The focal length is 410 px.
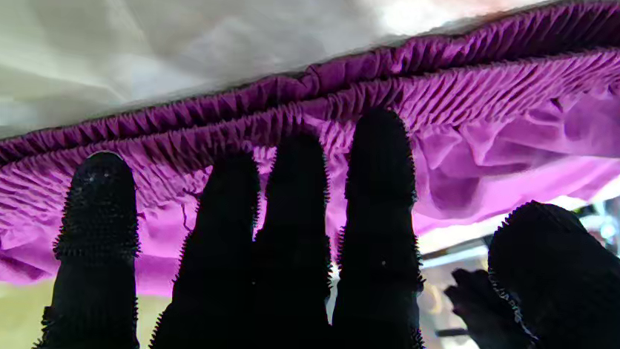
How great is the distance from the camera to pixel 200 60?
0.328 feet

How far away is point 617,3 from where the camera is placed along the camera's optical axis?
12.4cm

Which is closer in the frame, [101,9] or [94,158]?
[101,9]

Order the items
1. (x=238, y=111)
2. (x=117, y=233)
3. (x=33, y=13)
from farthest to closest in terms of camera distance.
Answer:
(x=238, y=111), (x=117, y=233), (x=33, y=13)

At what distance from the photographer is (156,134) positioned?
0.372ft

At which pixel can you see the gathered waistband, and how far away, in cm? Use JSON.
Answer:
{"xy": [318, 102], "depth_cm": 11.7}

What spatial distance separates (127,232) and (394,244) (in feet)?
0.215

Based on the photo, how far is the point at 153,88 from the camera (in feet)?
0.345

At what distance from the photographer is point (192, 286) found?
0.092m

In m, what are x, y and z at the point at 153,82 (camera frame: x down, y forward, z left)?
(-0.024, 0.103, 0.042)

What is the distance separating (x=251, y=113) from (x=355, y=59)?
0.108ft

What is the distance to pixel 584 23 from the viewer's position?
5.03 inches

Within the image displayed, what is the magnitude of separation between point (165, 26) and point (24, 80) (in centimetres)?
3.7

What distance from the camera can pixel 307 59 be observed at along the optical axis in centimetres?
11.2

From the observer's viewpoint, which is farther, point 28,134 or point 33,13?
point 28,134

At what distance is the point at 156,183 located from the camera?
132 mm

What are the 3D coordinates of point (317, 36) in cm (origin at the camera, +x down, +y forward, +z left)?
(-3.6, 10.4, -0.2)

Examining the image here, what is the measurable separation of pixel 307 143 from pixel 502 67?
0.062m
